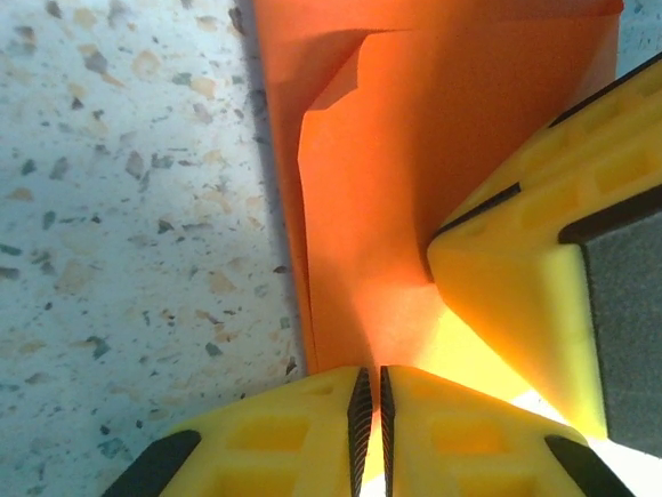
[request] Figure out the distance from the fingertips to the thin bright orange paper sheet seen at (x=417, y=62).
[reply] The fingertips are 6.5cm from the thin bright orange paper sheet seen at (x=417, y=62).
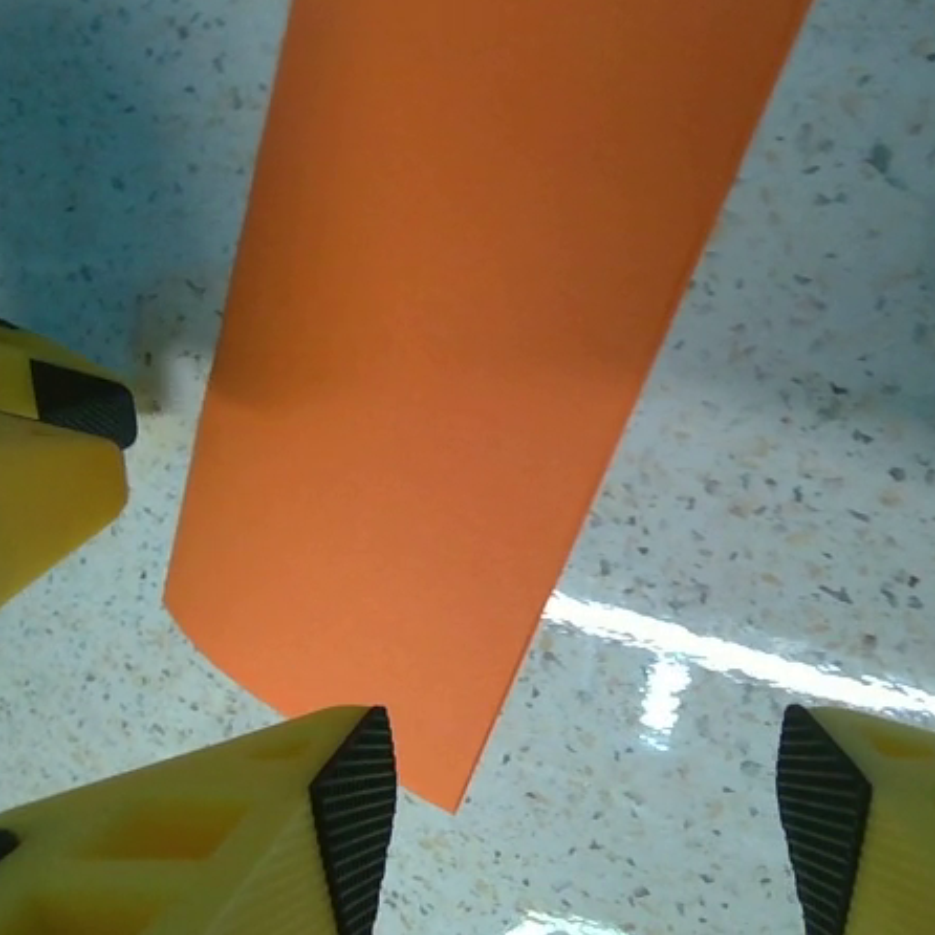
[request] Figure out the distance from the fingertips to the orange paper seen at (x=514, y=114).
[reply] The fingertips are 10.7cm from the orange paper seen at (x=514, y=114).
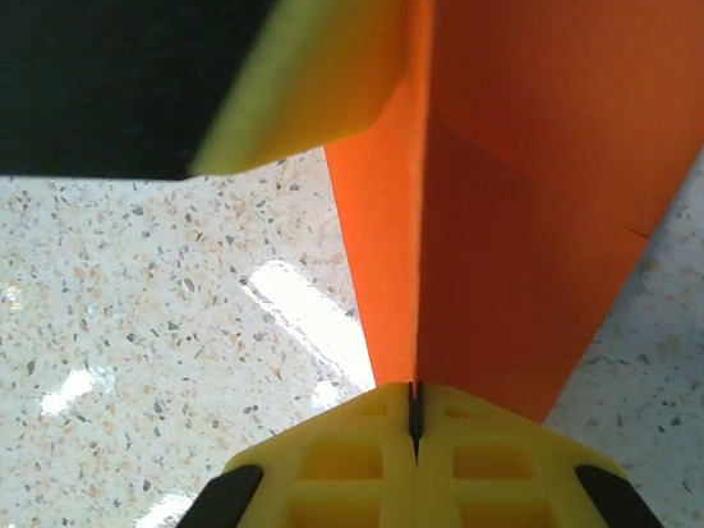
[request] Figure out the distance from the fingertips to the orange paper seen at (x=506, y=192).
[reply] The fingertips are 4.9cm from the orange paper seen at (x=506, y=192).
